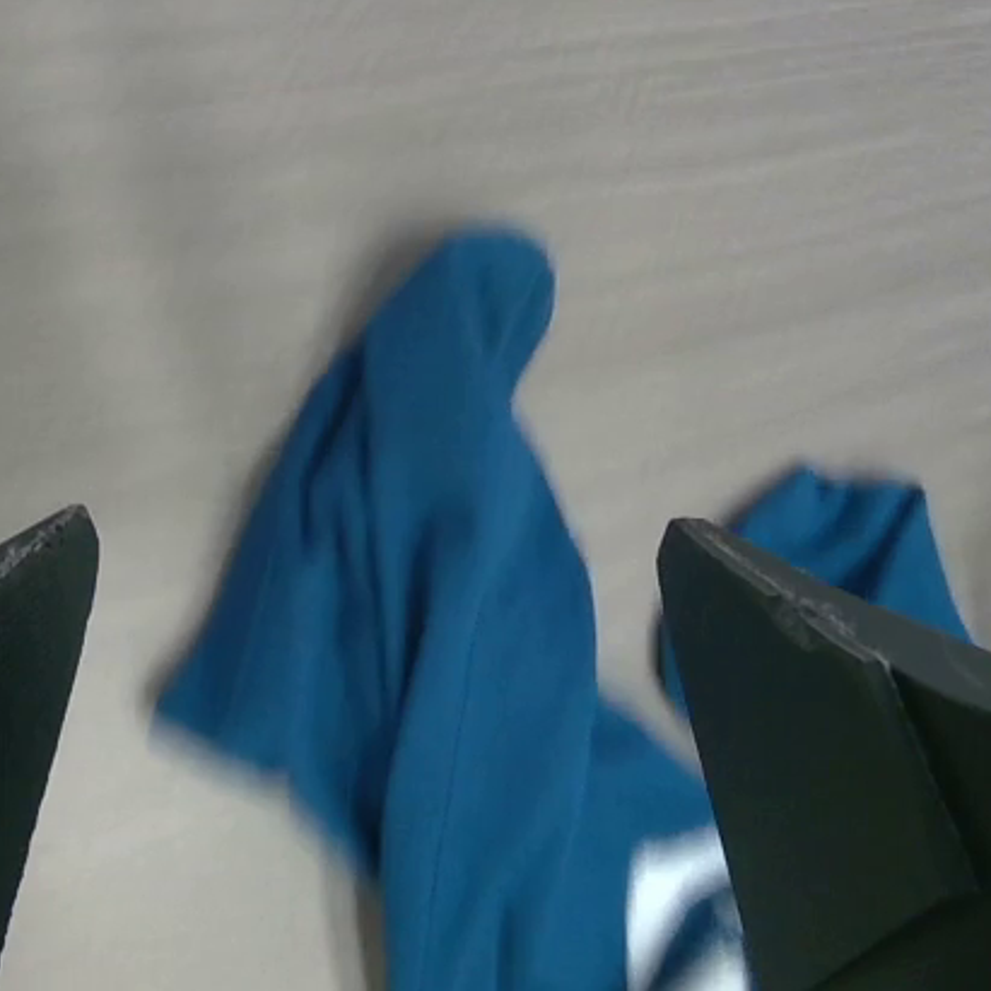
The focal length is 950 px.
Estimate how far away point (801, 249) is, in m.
0.384
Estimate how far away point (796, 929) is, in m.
0.102
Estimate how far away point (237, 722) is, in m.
0.283
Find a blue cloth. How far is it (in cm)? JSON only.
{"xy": [391, 659], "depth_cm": 28.1}
